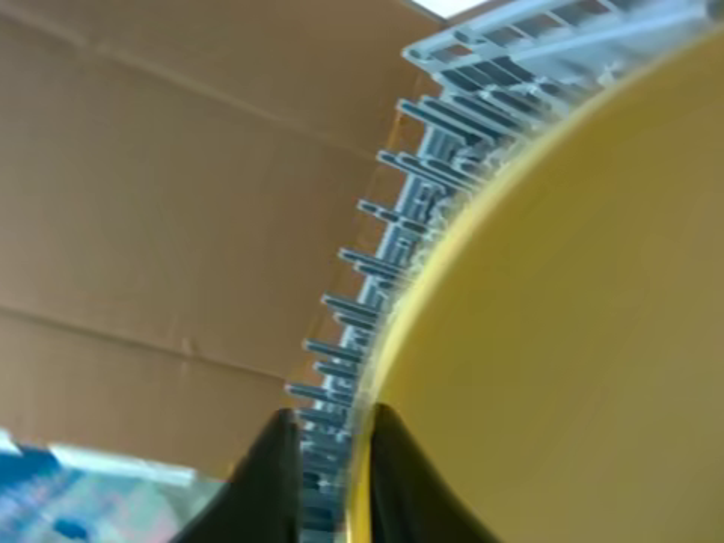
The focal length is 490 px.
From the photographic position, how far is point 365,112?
2.365 ft

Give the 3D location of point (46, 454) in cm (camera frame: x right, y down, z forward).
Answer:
(-49.6, 28.8, 72.7)

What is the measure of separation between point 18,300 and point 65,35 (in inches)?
14.37

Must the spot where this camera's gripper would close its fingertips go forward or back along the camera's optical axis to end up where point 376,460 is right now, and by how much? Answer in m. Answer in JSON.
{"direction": "back", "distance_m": 0.018}

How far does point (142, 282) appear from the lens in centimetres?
69.5

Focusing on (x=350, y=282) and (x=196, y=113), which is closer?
(x=196, y=113)

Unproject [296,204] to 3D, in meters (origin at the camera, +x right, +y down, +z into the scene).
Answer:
(-0.099, -0.100, 0.729)

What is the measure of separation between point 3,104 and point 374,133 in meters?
0.498

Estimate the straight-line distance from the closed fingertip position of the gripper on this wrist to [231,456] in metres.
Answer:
0.804

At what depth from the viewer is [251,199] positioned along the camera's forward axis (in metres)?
0.708

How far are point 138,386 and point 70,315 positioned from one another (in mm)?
150

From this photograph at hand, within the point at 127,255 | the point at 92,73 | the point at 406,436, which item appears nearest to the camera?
the point at 406,436

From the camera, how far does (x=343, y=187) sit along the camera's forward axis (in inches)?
29.23

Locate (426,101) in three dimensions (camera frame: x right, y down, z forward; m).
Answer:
(0.062, -0.167, 0.486)

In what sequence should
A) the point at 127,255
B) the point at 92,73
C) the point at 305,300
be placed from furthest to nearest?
the point at 305,300
the point at 127,255
the point at 92,73

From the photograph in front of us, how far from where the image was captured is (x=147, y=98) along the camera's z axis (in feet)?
2.075

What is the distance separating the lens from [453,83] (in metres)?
0.512

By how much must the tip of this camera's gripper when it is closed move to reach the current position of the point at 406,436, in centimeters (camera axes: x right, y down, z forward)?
(1.5, -0.8, -1.5)

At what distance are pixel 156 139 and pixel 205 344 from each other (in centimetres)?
31.5

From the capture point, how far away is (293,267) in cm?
75.6

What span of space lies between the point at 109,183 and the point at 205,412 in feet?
1.273

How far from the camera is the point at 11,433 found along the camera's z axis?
69.9 cm

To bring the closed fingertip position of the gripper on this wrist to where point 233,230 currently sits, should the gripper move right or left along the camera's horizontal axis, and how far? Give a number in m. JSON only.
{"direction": "left", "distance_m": 0.184}

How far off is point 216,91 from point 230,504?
0.681m

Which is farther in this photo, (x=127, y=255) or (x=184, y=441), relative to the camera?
(x=184, y=441)

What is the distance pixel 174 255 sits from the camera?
0.698 meters

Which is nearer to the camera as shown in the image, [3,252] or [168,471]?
[3,252]
